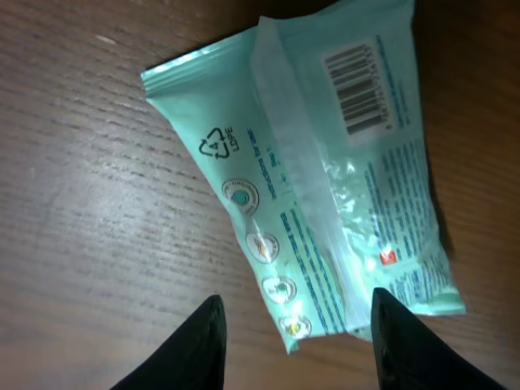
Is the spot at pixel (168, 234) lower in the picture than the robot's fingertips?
No

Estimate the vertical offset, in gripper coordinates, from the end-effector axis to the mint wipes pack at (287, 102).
5.3 cm up

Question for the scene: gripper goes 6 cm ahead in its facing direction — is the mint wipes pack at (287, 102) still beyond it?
No

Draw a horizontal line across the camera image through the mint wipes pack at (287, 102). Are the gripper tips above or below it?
Below

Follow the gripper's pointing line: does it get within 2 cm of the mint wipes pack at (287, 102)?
No

